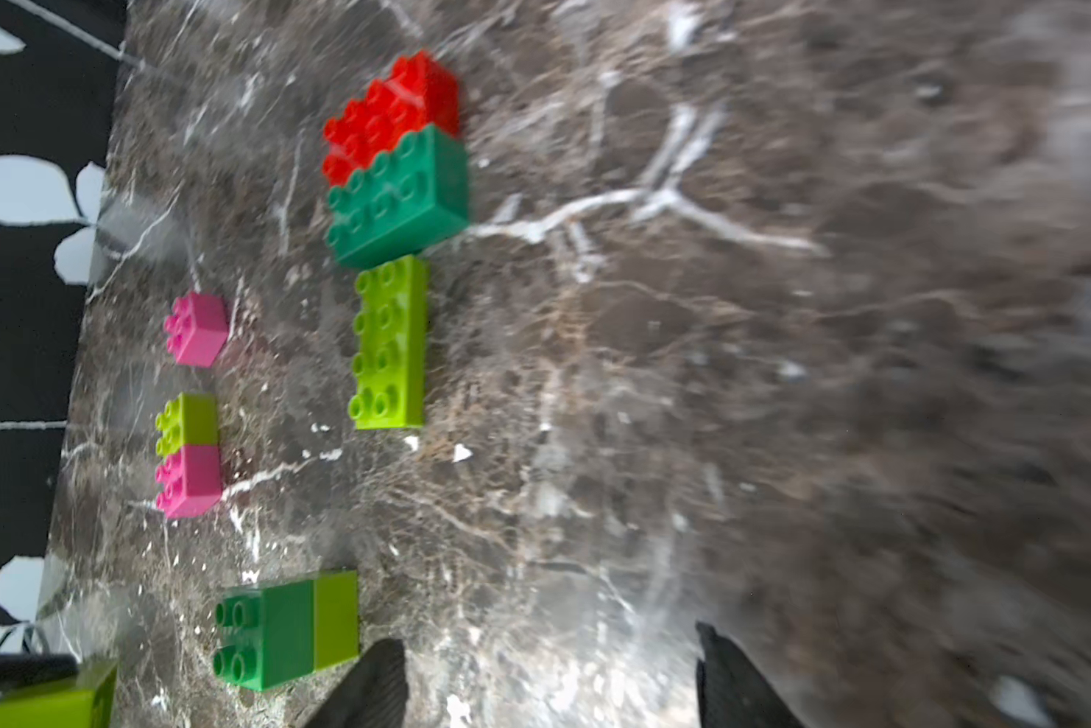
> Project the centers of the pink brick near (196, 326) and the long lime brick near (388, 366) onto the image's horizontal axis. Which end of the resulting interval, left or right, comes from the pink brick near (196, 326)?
Left
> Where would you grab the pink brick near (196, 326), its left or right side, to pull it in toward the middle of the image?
Right
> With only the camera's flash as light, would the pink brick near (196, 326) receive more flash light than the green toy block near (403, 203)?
No
